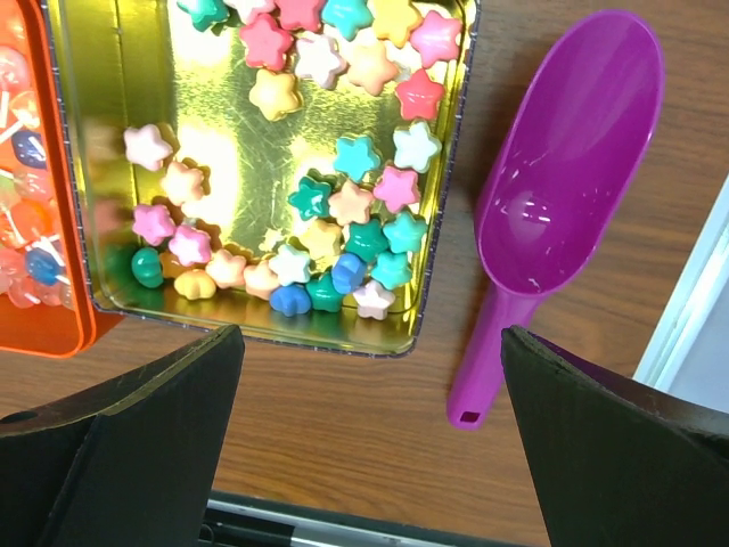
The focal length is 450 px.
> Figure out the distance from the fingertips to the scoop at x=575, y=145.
about 13.2 cm
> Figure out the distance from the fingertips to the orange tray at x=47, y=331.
about 21.9 cm
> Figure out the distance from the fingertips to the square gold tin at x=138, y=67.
about 18.8 cm
